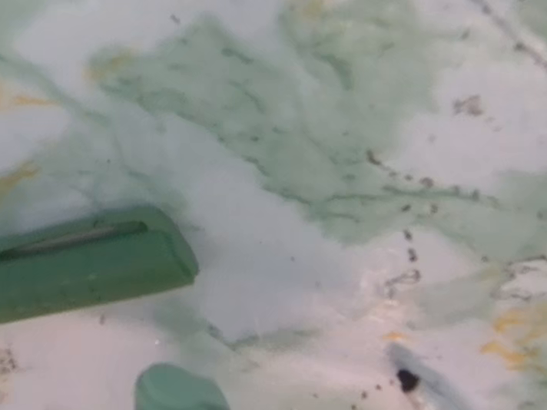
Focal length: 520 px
> For this image, determine the depth of pixel (119, 214).
Approx. 4.2 inches
> quick q: pixel (273, 394) farther from cam than pixel (386, 7)? Answer yes or no.
Yes
> How far is pixel (329, 305) to pixel (434, 87)?
Approx. 1.9 inches
> If you stretched a string from pixel (119, 214) straight to pixel (424, 18), how long would it be?
Approx. 2.7 inches
> quick q: pixel (329, 305) farther from cam than pixel (79, 34)? Answer yes or no.
Yes
> What's the distance from my viewpoint to pixel (434, 87)?
Approx. 4.0 inches
> Could you tell me how far apart pixel (386, 7) and pixel (273, 394) really are?
Approx. 3.3 inches
> Compute the depth of pixel (424, 18) in camera coordinates.
Approx. 3.9 inches
